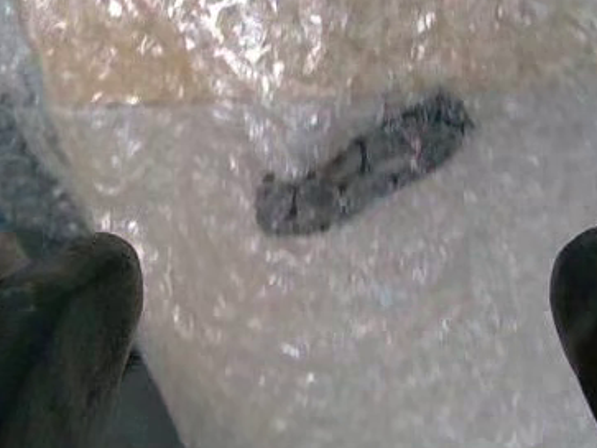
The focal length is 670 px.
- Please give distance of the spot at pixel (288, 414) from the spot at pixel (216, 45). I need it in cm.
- 10.7 cm
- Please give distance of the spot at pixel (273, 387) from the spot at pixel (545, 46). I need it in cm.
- 11.5 cm
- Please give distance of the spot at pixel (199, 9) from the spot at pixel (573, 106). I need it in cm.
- 8.0 cm
